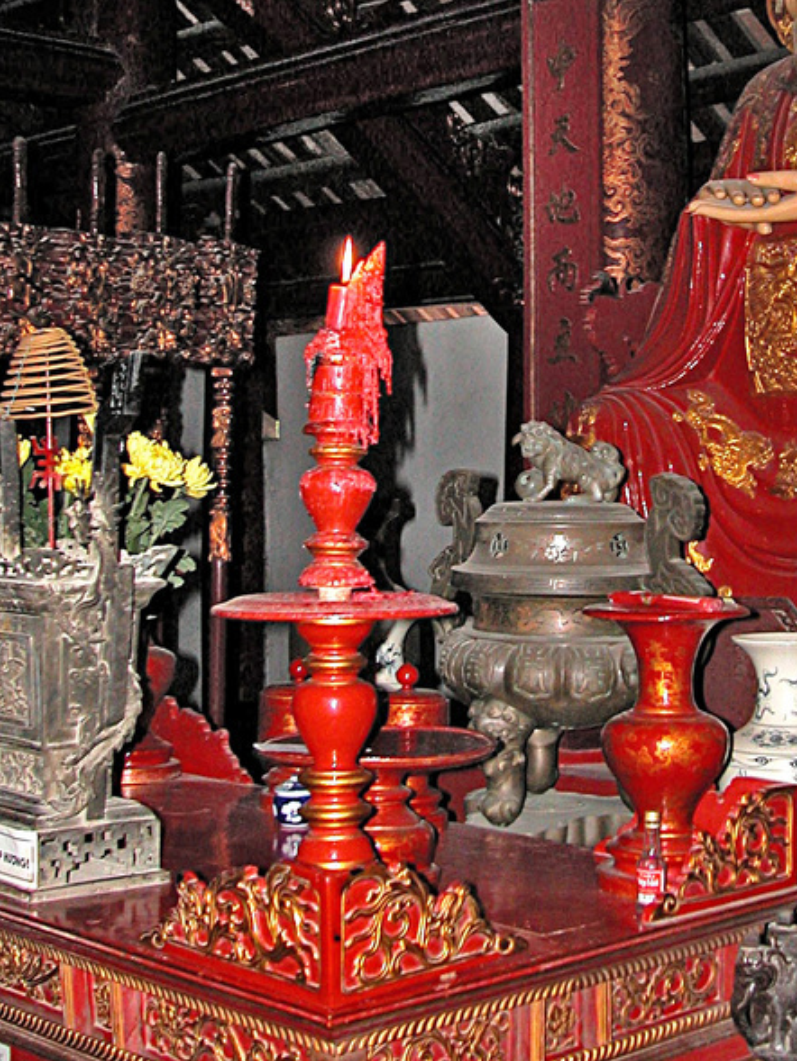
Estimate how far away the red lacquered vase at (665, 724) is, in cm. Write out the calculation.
Opposite edges: (671, 594), (671, 884)
Physical span: about 35.3 cm
Span in the image = 884 - 594 = 290 px
Focal length: about 1590 px
Distance = focal length * physical span / span in the image = 1590 * 35.3 / 290 = 193.5 cm
